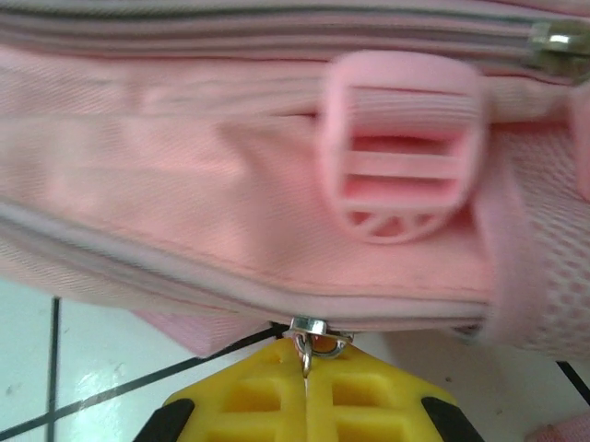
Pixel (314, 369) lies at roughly 2.9 inches from the camera.
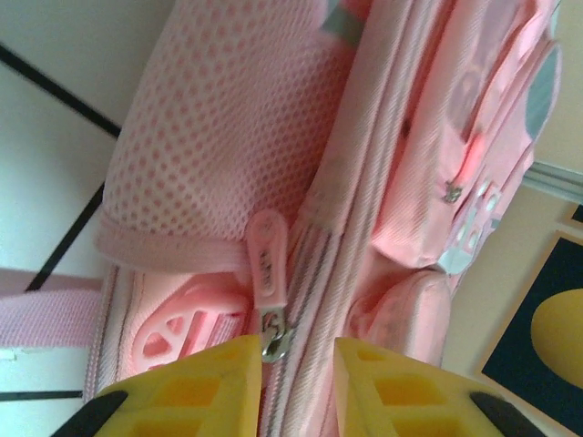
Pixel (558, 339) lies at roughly 25.5 inches from the camera.
